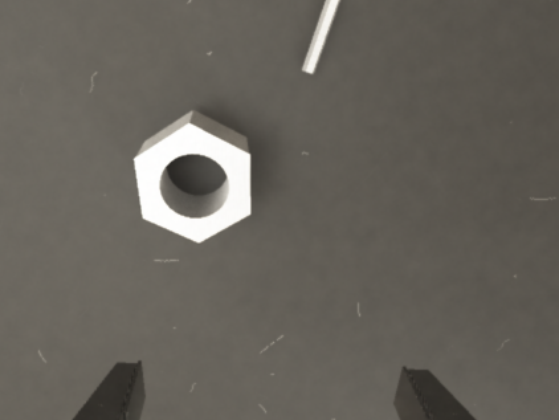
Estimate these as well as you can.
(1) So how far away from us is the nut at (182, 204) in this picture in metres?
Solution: Approx. 0.151 m.
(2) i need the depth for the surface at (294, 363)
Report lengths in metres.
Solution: Approx. 0.210 m.
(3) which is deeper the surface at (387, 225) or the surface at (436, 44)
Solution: The surface at (387, 225).
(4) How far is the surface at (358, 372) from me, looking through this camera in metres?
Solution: Approx. 0.218 m.
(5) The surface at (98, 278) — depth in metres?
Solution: Approx. 0.175 m.
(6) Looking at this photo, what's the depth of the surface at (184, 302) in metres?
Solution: Approx. 0.186 m.
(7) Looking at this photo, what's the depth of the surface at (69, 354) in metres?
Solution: Approx. 0.192 m.
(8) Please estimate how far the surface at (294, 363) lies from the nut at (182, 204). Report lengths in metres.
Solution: Approx. 0.109 m.
